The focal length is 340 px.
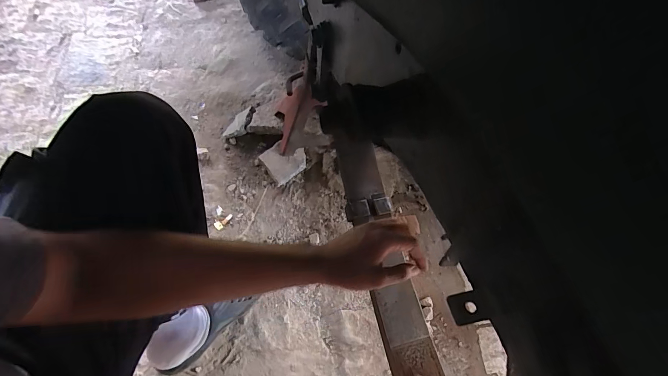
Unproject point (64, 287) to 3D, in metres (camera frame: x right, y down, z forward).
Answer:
(-0.232, 0.085, 0.292)

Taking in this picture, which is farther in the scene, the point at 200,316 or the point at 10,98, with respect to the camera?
the point at 10,98

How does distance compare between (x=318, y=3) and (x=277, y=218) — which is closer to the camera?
(x=318, y=3)

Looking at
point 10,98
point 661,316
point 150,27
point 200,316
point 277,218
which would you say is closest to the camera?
point 661,316

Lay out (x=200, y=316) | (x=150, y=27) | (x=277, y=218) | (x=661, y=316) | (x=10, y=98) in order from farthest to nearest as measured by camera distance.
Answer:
1. (x=150, y=27)
2. (x=10, y=98)
3. (x=277, y=218)
4. (x=200, y=316)
5. (x=661, y=316)

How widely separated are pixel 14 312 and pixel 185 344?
37.9cm

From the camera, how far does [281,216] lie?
0.817 meters

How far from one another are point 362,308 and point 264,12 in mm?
882

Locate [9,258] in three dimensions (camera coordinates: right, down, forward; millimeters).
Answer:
(-238, 52, 248)

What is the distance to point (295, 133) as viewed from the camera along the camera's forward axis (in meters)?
0.856

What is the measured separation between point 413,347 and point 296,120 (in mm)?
566

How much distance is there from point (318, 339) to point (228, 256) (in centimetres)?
40.8

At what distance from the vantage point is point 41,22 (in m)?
1.071

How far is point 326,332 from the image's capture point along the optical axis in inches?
27.45

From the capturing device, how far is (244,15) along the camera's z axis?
48.07 inches

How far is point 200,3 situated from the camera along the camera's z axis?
1.217 m

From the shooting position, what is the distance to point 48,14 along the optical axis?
1092 mm

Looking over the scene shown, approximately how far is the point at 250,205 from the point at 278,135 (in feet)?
0.690

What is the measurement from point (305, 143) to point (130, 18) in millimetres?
784

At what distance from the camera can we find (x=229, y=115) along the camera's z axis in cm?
98.9

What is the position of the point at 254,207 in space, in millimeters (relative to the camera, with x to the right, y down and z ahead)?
(-196, 48, 842)

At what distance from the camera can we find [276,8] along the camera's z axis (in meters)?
0.976

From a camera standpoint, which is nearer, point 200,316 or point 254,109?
point 200,316
